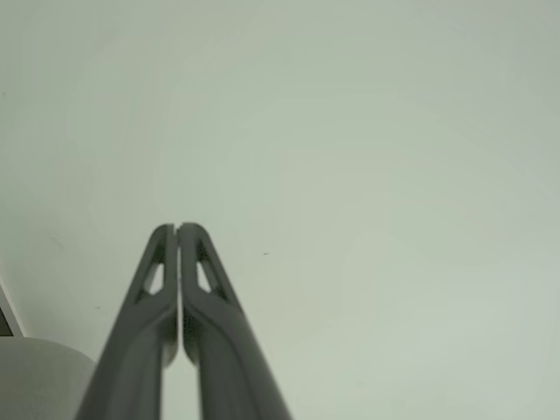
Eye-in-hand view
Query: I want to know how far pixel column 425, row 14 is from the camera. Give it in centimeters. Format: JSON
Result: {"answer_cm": 61.0}
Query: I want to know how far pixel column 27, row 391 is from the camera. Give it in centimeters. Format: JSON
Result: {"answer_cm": 53.9}
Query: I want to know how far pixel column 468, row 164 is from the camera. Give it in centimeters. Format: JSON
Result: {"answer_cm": 76.2}
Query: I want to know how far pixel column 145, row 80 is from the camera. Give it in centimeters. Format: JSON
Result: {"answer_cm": 58.2}
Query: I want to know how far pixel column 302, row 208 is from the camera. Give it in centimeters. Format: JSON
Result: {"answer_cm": 76.3}
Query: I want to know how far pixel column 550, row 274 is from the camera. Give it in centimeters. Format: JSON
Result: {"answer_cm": 94.0}
